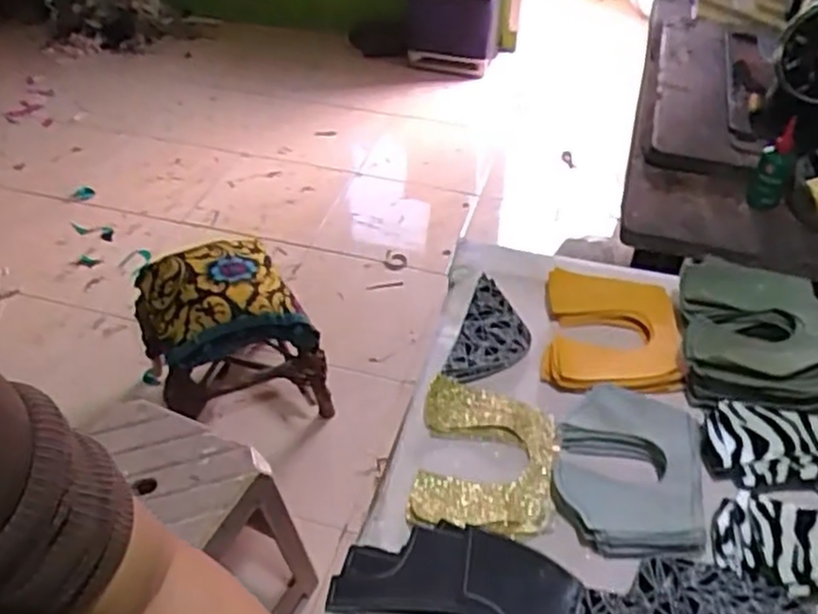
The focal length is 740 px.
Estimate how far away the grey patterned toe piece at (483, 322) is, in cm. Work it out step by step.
Endpoints: (493, 279), (454, 378)
Real span ≈ 11.3 cm
Span in the image = √((493 − 454)² + (378 − 279)²) = 106 px
Distance = focal length × real span / span in the image = 740 × 11.3 / 106 = 78.9 cm
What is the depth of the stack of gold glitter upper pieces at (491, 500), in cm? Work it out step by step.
Endpoints: (443, 374), (417, 524)
Real span ≈ 13.9 cm
Span in the image = √((443 − 417)² + (524 − 374)²) = 152 px
Distance = focal length × real span / span in the image = 740 × 13.9 / 152 = 67.7 cm
